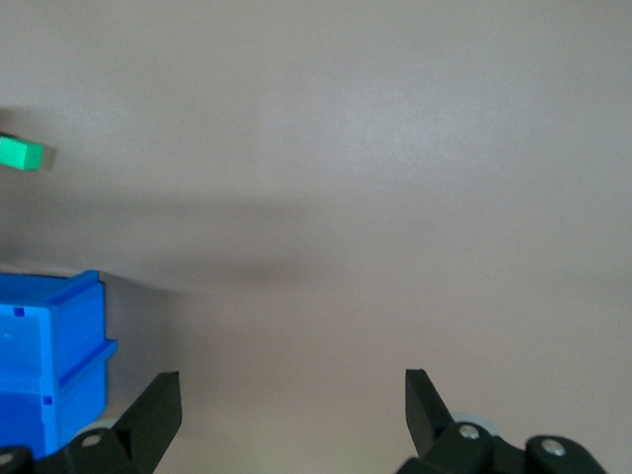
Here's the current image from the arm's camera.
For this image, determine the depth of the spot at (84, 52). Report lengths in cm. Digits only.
52.8
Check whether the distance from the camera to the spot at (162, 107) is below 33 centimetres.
No
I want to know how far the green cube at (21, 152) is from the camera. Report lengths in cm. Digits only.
52.0
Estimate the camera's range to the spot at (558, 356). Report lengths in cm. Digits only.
60.2
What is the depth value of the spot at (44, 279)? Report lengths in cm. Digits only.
57.1
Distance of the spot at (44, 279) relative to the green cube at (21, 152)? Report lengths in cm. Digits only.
18.8
